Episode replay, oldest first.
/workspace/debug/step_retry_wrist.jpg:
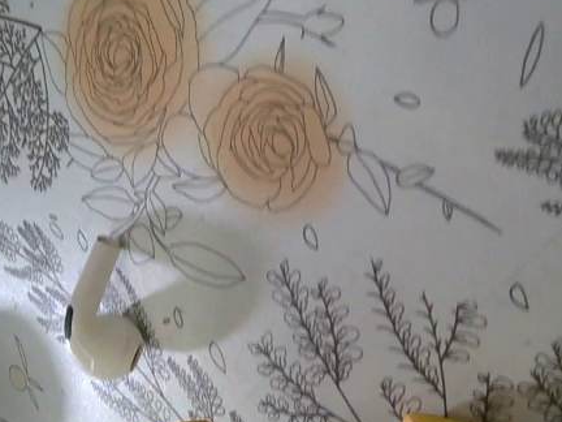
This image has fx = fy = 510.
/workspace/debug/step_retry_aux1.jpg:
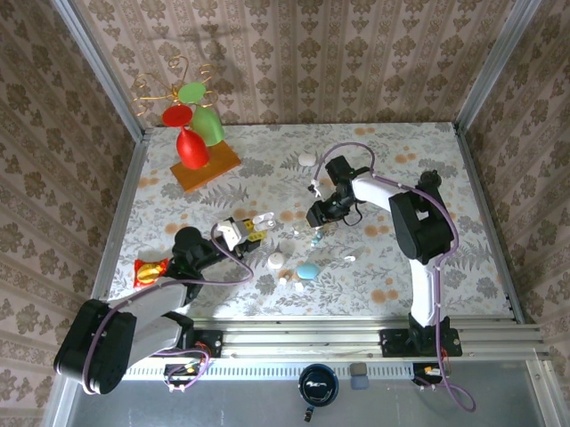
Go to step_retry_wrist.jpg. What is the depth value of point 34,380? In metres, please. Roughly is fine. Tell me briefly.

Close to 0.15 m.

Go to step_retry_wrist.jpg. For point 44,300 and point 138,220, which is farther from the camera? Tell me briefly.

Farther: point 44,300

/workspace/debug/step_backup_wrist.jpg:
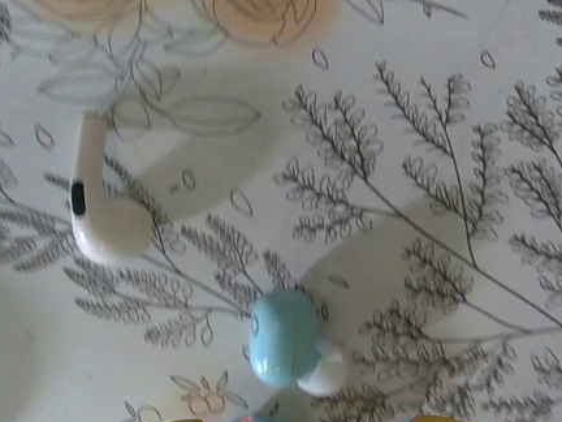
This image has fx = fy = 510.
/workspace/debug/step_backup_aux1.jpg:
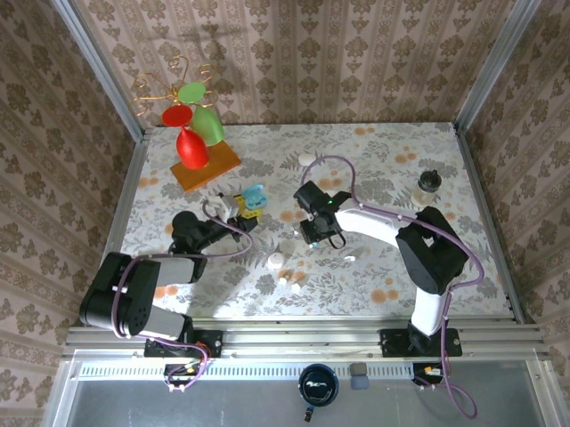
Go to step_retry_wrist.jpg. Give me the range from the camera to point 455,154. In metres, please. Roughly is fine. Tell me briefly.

0.08 m from the camera.

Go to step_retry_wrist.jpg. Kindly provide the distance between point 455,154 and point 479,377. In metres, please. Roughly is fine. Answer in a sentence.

I get 0.04 m.

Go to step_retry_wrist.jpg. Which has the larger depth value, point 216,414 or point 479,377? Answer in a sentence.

Point 216,414 is deeper.

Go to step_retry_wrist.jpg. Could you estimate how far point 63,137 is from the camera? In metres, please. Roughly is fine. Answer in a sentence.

It's 0.13 m away.

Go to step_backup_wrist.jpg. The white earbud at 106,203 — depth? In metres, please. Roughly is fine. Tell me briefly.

Somewhere near 0.11 m.

